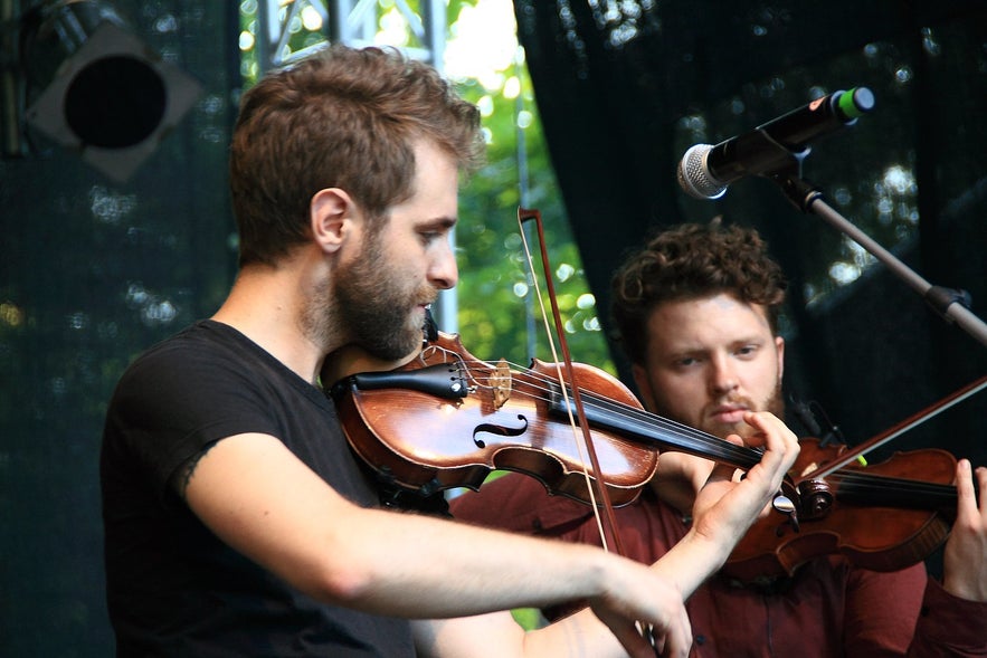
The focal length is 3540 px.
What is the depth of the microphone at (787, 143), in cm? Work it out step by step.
Edge pixels: (678, 182), (873, 108)
Real span across the line of sight ≈ 18.4 cm
Span in pixels = √((873 − 678)² + (182 − 108)²) = 209 px
Distance from the camera = focal length × real span / span in pixels = 3540 × 18.4 / 209 = 311.7 cm
